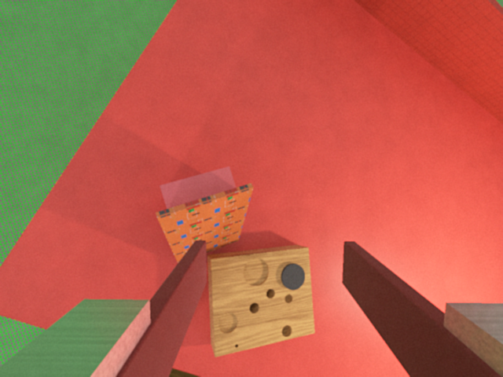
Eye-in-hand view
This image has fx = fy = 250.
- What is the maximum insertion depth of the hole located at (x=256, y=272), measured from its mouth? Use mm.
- About 6 mm.
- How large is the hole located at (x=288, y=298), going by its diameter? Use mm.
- About 17 mm.
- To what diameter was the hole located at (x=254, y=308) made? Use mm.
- About 19 mm.
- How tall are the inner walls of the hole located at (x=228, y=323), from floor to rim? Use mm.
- About 4 mm.
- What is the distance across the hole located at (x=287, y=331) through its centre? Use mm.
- About 21 mm.
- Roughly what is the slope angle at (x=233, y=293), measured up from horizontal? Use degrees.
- About 0°.
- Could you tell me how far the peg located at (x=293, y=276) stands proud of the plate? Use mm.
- About 6 mm.
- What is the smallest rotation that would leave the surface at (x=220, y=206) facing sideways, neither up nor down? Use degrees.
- About 27°.
